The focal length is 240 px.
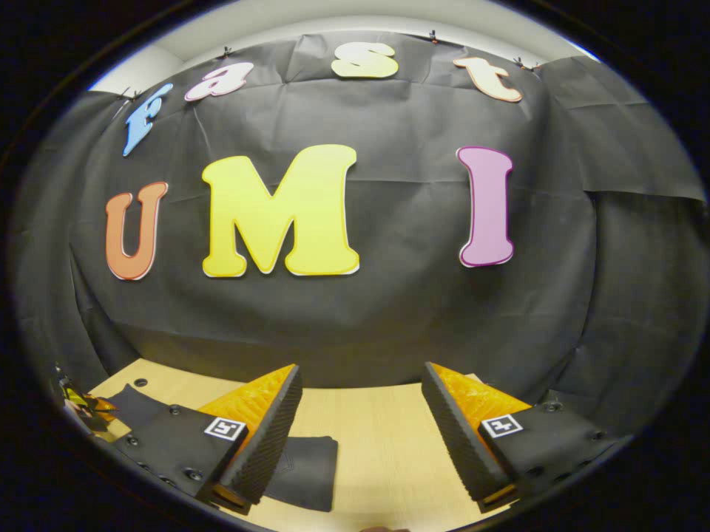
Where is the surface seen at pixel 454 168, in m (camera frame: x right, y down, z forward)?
(0.235, -0.265, 0.487)

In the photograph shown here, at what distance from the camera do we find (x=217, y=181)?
0.485 metres

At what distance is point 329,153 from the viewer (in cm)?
49.1

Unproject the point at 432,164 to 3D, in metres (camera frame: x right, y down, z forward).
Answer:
(0.183, -0.278, 0.499)

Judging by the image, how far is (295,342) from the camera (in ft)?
1.784

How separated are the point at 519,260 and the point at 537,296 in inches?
6.13

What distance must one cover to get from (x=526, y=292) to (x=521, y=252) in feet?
0.449

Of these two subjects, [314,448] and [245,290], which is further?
[245,290]

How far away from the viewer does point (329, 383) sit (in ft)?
1.926

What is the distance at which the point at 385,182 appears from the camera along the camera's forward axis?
0.502 meters

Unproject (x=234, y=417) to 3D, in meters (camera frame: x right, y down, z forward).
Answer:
(-0.051, 0.071, 0.070)

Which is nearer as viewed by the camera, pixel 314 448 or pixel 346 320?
pixel 314 448

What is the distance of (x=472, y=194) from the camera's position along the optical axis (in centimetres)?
47.6

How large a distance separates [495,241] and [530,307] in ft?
0.900

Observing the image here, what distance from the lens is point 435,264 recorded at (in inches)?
20.24

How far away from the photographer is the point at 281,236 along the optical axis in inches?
19.87

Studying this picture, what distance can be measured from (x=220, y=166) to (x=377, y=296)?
0.537 metres

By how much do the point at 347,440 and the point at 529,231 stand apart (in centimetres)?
74.7

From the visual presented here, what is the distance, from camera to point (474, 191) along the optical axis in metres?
0.473

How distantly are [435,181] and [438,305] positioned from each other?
13.18 inches

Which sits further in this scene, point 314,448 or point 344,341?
point 344,341
